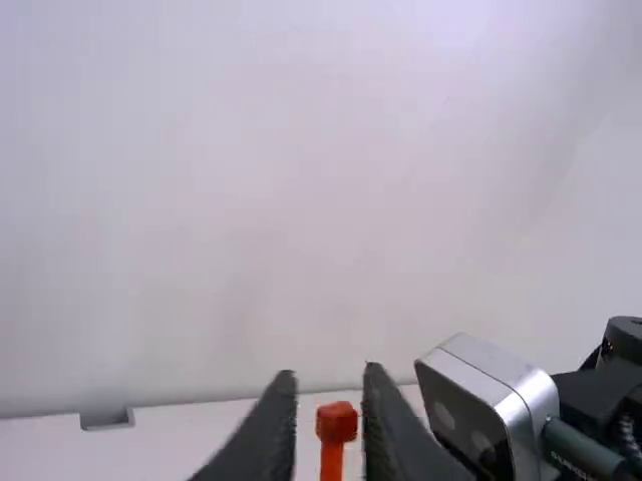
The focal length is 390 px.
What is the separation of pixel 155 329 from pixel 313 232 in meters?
0.266

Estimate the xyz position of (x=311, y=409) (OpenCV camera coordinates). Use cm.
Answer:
(-3.5, 31.7, 74.8)

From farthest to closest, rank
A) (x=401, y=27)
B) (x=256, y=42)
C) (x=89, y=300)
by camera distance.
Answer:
(x=401, y=27), (x=89, y=300), (x=256, y=42)

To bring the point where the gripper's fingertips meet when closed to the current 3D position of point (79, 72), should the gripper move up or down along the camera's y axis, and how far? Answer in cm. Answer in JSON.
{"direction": "up", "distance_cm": 19.9}

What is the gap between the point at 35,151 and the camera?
0.381 m

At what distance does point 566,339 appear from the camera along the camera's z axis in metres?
0.854

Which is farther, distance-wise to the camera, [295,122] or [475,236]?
[475,236]

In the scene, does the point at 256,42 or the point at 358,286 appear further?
the point at 358,286

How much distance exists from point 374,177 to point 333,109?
14.0cm

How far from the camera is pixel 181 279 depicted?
1.740ft

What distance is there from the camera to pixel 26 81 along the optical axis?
0.354 meters

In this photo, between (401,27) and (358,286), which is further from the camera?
(358,286)

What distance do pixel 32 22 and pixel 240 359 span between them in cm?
51.1

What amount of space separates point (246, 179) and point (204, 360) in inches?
11.76

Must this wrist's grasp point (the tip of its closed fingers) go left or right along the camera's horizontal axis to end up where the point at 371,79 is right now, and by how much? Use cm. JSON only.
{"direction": "right", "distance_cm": 5.8}

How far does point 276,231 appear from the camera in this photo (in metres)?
0.577

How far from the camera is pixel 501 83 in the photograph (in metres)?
0.680

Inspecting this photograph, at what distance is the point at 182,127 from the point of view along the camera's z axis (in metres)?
0.444

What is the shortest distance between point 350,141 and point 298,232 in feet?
0.512

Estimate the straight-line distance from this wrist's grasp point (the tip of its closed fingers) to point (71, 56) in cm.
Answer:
41.8

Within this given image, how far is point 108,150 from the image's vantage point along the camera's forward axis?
1.364ft

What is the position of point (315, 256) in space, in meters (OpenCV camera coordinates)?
(-0.023, 0.019, 0.640)

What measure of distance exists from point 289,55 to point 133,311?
1.253 ft

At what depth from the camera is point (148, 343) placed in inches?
21.58

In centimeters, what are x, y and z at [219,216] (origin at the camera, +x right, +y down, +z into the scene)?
(-14.6, -3.6, 51.8)

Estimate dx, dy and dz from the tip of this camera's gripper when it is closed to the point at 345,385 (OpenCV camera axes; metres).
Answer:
(0.034, 0.276, 0.764)

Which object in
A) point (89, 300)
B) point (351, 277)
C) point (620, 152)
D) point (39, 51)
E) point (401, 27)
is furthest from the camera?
point (620, 152)
